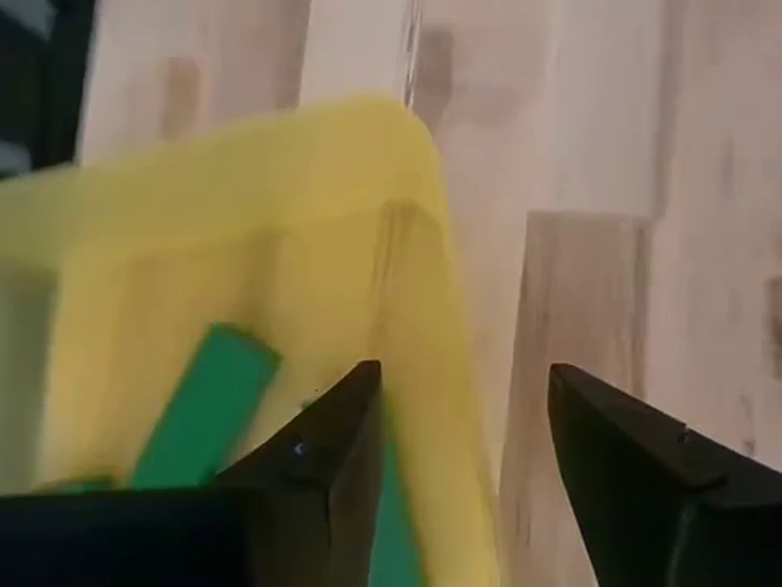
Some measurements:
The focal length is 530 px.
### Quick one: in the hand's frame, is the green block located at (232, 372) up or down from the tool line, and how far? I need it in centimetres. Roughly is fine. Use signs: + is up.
-3

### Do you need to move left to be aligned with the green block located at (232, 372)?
yes

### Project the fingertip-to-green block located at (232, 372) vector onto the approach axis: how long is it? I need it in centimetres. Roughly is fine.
7

